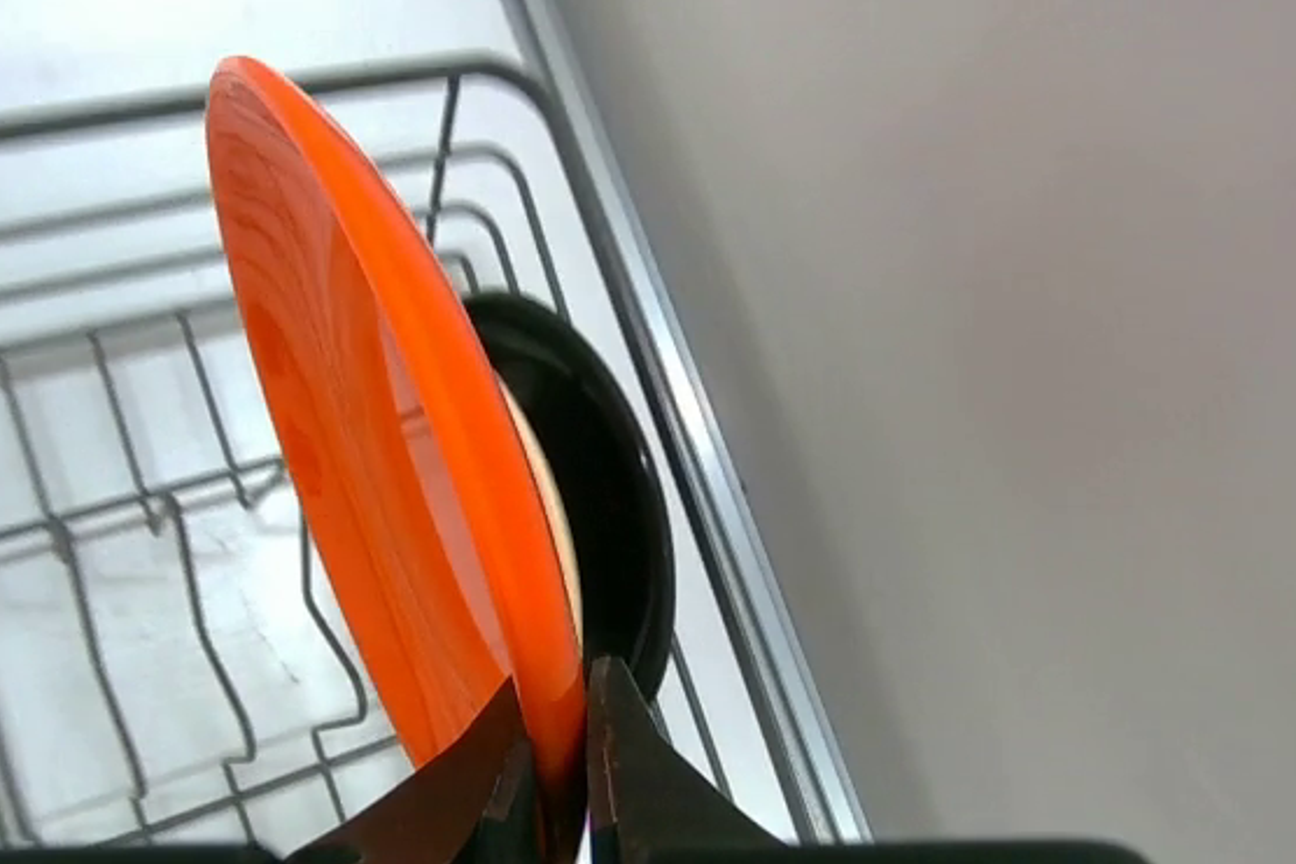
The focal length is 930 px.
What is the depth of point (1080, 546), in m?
0.279
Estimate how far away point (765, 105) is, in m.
0.344
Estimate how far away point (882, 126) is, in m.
0.295
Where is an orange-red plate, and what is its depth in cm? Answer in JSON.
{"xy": [402, 448], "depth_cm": 17.6}
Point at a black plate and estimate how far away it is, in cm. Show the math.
Position in the image: (572, 401)
Endpoints: (531, 300), (659, 683)
Size in pixels = √((659 - 531)² + (683 - 300)²) = 404 px
Real size ≈ 11.1 cm
Depth = focal length · real size / size in pixels = 930 · 11.1 / 404 = 25.6 cm
